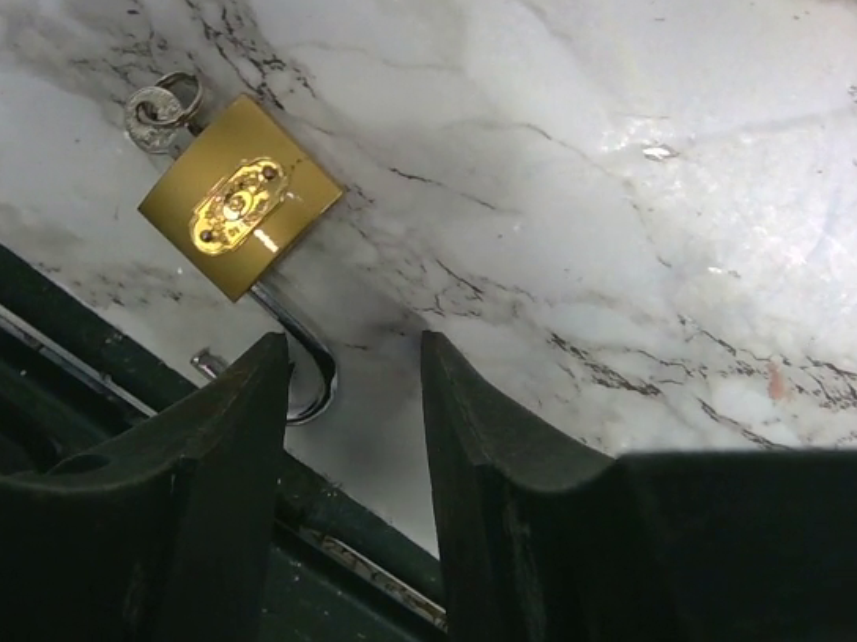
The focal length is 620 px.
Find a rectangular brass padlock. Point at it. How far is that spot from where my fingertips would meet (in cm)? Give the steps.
Where the fingertips would meet: at (353, 349), depth ≈ 14.9 cm
Rectangular brass padlock: at (243, 192), depth ≈ 13.5 cm
Ahead = object depth − fingertip depth = 13.5 − 14.9 = -1.4 cm
Right of the fingertips ≈ -2.4 cm
Down from the fingertips ≈ -3.6 cm
Straight-line distance = √(ahead² + right² + down²) = √((-1.4)² + (-2.4)² + (-3.6)²) = 4.5 cm
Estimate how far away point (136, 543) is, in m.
0.054
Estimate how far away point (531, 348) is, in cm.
15.1
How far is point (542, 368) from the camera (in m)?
0.152
